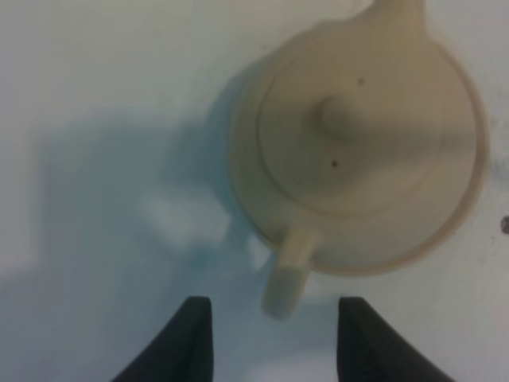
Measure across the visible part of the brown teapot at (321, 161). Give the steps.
Real size ≈ 11.5 cm
Edges: (236, 200), (476, 93)
Apparent size = √((476 − 236)² + (200 − 93)²) = 263 px
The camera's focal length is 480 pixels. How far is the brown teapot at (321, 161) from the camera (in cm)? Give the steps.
Depth = focal length × real size ÷ apparent size = 480 × 11.5 ÷ 263 = 21.0 cm
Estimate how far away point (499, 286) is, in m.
0.21
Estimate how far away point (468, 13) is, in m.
0.22
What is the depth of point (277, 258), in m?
0.22
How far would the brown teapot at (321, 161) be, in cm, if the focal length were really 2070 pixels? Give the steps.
Depth = focal length × real size ÷ apparent size = 2070 × 11.5 ÷ 263 = 90.5 cm
